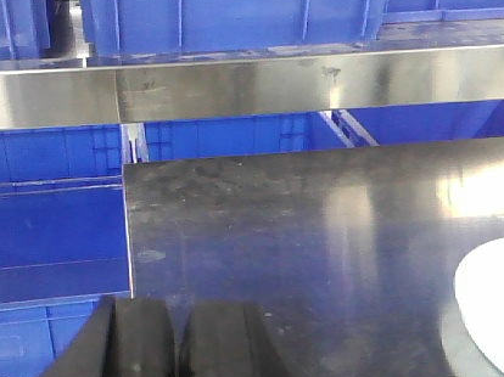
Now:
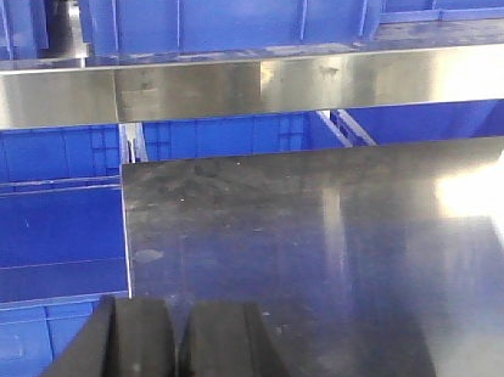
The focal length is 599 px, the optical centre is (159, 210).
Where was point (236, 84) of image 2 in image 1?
[238, 84]
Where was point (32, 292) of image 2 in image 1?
[33, 292]
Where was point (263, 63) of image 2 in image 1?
[265, 64]
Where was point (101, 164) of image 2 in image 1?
[103, 164]
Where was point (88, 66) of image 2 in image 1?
[89, 66]
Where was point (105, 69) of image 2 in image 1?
[106, 69]
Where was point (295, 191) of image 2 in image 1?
[297, 191]
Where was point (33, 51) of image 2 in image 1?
[35, 51]
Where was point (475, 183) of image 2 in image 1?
[477, 183]
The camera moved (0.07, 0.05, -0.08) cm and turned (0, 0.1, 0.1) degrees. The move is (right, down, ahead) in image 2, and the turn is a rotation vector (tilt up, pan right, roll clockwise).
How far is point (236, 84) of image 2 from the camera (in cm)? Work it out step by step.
In image 1: (238, 84)
Lens distortion: small
With the camera's turn undone = (238, 84) rotated by (0, -0.1, -0.1) degrees = (237, 84)
Disparity in x = 237 - 236 = 1 px, too small to triangulate
Depth ~ 58.3 cm
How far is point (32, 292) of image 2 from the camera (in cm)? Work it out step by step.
In image 1: (33, 292)
Lens distortion: small
With the camera's turn undone = (33, 292) rotated by (0, -0.1, -0.1) degrees = (32, 292)
Disparity in x = 32 - 32 = 0 px, too small to triangulate
Depth ~ 107.9 cm
